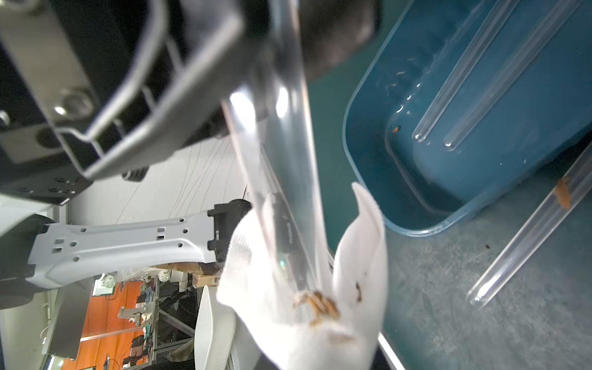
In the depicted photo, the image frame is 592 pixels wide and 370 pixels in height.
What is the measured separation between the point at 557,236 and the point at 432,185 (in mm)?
99

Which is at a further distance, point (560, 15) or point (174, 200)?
point (174, 200)

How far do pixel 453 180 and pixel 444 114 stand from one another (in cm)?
6.4

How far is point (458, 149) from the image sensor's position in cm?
21.7

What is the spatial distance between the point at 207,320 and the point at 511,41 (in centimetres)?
79.4

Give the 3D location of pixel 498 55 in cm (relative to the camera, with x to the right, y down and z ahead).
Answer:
(17.9, -10.7, 19.4)

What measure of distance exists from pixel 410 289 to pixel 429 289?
0.83 inches

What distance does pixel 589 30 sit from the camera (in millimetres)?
148

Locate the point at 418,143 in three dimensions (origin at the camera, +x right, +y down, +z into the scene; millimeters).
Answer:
(135, -43, 251)

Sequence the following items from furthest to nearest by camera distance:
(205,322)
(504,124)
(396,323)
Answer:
(205,322)
(396,323)
(504,124)

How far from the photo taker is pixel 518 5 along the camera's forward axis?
0.18 m

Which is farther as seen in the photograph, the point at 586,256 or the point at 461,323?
the point at 461,323

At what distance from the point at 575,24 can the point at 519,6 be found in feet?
0.15

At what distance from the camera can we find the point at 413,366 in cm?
23.7

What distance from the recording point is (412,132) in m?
0.26

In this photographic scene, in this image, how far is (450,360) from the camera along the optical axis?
8.20 inches

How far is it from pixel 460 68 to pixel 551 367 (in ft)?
0.78

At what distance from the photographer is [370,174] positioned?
0.24m

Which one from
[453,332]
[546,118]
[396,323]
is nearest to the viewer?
[546,118]

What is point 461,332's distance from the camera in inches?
7.97

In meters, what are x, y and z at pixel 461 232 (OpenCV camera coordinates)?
(0.153, 0.041, 0.209)

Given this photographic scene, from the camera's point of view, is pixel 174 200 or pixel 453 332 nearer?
pixel 453 332

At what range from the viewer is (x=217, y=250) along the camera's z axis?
1.114 feet
